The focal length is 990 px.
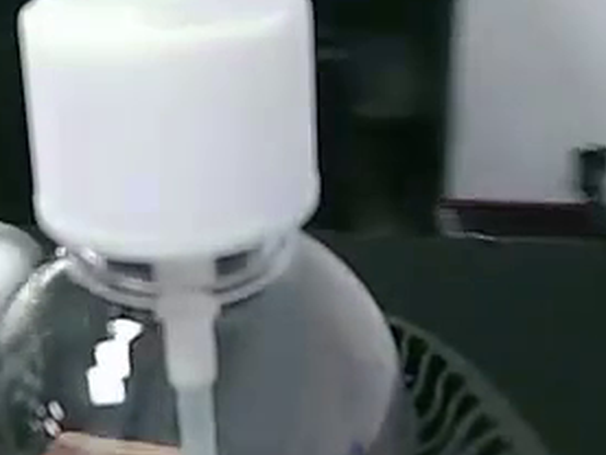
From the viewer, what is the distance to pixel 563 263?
1.367ft

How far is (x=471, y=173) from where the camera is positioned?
198.4 centimetres

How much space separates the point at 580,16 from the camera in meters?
1.748

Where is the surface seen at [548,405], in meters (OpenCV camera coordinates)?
(0.081, 0.059, 0.338)

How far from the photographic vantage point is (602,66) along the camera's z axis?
176.6cm

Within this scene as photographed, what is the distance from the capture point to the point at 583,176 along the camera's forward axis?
185.0 centimetres

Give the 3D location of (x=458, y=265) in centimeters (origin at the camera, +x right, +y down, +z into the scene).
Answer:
(6.3, 1.5, 40.9)

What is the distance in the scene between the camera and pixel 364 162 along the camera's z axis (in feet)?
6.198

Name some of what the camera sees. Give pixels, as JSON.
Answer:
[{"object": "bottle", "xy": [180, 418]}]

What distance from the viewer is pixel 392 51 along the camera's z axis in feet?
5.967

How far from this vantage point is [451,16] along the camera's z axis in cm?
178.2
